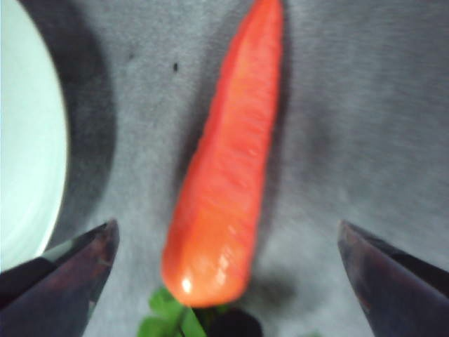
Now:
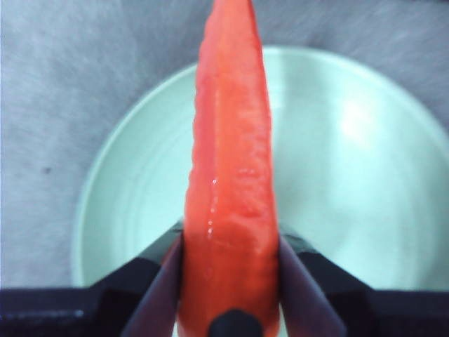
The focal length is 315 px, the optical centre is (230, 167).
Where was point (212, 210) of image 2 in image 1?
moved
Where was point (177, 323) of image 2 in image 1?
moved
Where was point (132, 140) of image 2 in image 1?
out of view
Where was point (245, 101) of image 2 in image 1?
moved
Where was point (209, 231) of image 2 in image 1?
moved
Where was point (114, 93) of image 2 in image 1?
out of view
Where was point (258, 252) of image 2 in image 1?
moved
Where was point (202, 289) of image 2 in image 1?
moved
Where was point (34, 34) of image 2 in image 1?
out of view
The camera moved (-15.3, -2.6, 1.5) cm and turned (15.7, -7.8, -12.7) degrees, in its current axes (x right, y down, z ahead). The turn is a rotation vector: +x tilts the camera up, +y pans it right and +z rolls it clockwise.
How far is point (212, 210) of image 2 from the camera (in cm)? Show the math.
Match in image 1: it moved, so can't triangulate
Estimated depth ≈ 9.8 cm
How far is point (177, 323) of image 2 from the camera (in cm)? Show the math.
Match in image 1: it moved, so can't triangulate
Estimated depth ≈ 10.4 cm
